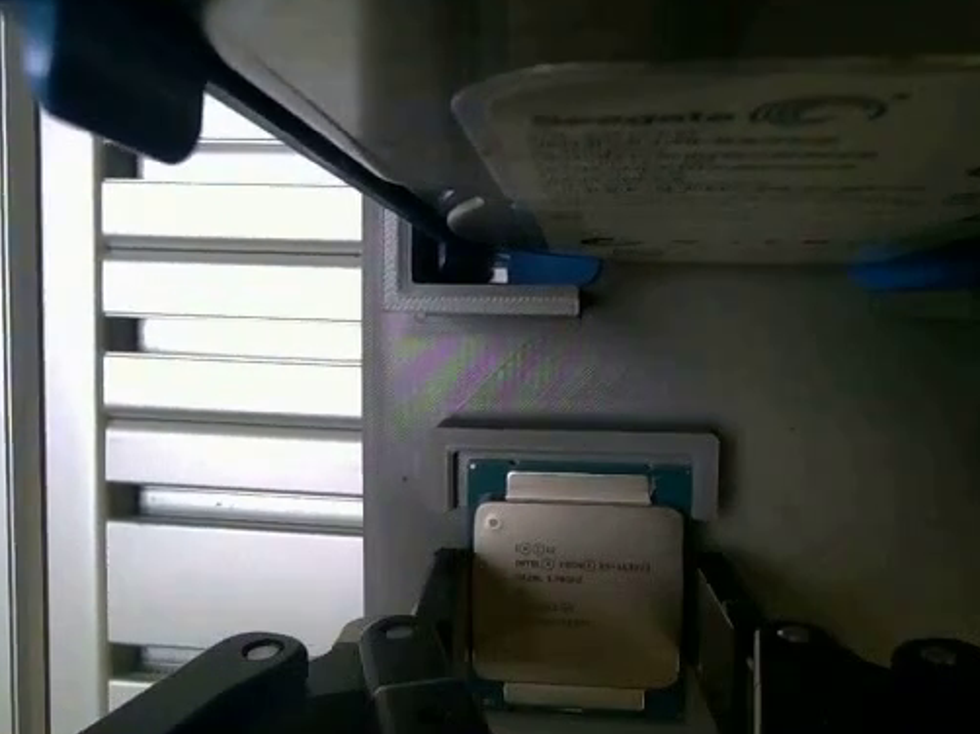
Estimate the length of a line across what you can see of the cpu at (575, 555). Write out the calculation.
Real span ≈ 4.7 cm
Endpoints: (572, 708), (578, 466)
Span in the image = √((578 - 572)² + (708 - 466)²) = 242 px
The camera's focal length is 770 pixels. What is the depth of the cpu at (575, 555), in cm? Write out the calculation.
Distance from the camera = focal length · real span / span in the image = 770 · 4.7 / 242 = 15.0 cm
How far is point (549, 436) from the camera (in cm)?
15.5
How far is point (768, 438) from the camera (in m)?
0.160
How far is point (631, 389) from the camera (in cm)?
16.2
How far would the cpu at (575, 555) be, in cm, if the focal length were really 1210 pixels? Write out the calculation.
Distance from the camera = focal length · real span / span in the image = 1210 · 4.7 / 242 = 23.5 cm
